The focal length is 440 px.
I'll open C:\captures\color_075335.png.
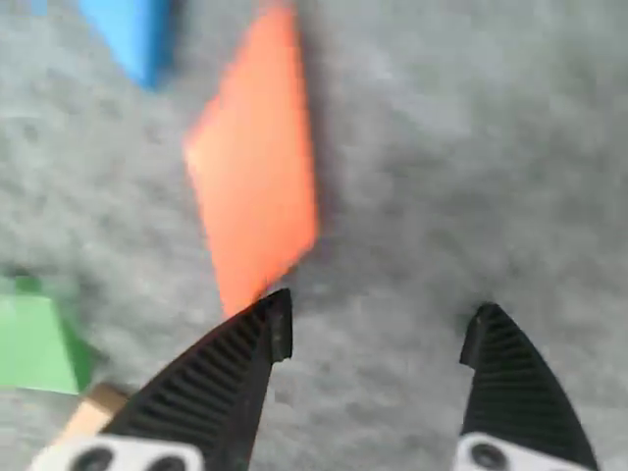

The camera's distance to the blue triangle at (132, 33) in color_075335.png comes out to 85 mm.
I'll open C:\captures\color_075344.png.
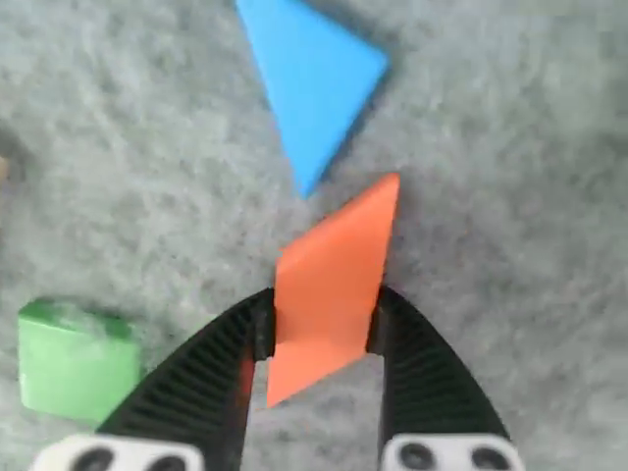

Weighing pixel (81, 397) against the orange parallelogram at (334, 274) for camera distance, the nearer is the orange parallelogram at (334, 274).
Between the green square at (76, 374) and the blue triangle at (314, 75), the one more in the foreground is the blue triangle.
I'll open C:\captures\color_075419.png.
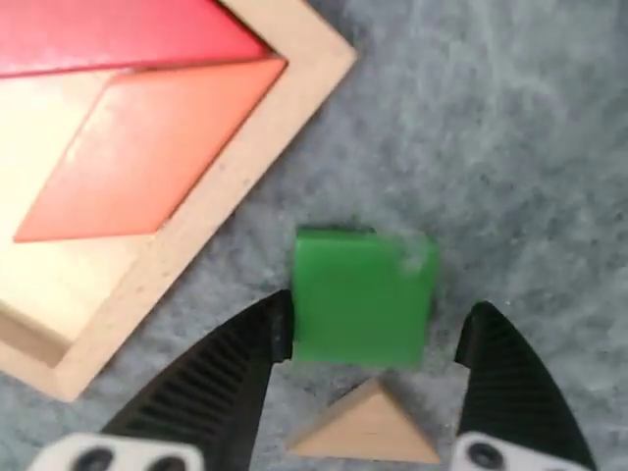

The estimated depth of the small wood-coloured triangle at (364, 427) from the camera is 131 mm.
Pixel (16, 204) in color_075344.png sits 107 mm from the camera.
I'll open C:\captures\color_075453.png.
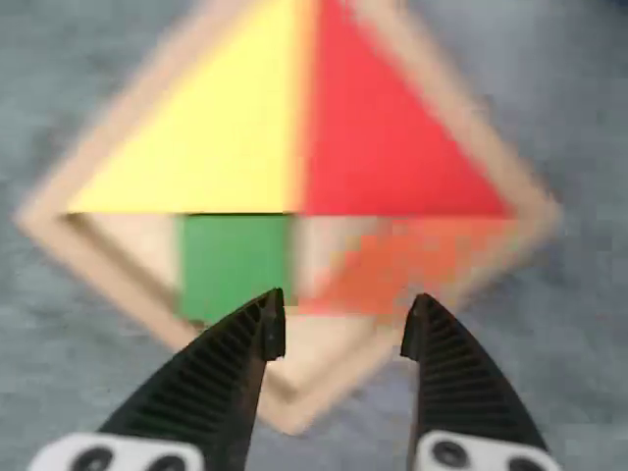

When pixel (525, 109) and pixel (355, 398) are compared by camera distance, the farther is pixel (355, 398).
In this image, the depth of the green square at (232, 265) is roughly 143 mm.
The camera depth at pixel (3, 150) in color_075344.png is 101 mm.
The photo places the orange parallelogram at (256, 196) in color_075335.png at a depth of 103 mm.
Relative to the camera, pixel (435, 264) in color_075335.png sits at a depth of 114 mm.
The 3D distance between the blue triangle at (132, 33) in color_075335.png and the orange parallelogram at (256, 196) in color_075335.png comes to 40 mm.
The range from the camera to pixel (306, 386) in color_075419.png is 135 mm.
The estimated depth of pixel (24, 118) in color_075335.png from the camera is 103 mm.
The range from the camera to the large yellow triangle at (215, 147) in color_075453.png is 132 mm.
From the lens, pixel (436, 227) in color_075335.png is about 109 mm away.
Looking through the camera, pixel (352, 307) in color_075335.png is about 122 mm away.
